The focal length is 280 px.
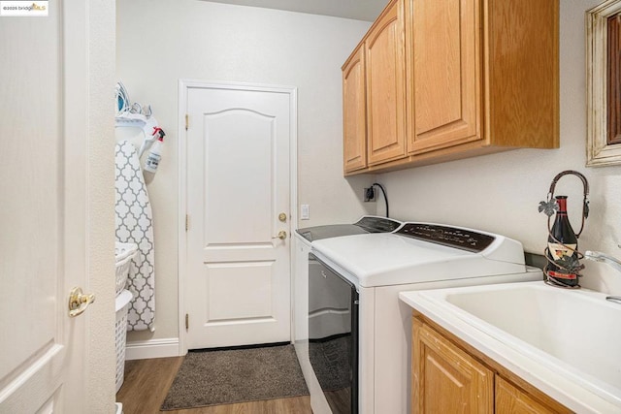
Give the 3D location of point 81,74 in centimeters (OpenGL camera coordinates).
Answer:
(-66, 38, -81)

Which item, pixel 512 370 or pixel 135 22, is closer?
pixel 512 370

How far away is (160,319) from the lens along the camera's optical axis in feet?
7.21

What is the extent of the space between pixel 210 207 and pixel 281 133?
85 centimetres

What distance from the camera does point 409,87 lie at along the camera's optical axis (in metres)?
1.43

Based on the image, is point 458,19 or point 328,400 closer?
point 458,19

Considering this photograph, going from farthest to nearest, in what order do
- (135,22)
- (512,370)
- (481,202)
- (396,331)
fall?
(135,22) > (481,202) > (396,331) > (512,370)

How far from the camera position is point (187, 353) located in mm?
2227

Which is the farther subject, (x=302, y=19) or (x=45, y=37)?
(x=302, y=19)

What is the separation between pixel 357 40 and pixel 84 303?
8.79 ft

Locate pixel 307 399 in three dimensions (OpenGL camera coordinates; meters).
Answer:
(-0.02, -1.18, -1.73)

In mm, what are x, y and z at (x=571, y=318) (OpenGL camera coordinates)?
(840, -358, -909)

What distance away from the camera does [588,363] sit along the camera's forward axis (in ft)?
2.75

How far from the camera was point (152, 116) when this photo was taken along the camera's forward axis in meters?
2.17

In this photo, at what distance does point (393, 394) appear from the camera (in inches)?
38.5

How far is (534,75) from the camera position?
1072 millimetres

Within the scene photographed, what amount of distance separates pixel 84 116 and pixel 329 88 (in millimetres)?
2000

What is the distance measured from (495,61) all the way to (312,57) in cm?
174

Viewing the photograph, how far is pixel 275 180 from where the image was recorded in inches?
93.8

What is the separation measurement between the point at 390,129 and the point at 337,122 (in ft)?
3.05

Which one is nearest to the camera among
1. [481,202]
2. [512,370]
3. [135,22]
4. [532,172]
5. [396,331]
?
[512,370]

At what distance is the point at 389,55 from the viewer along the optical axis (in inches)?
63.9

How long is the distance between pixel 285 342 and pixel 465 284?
177cm
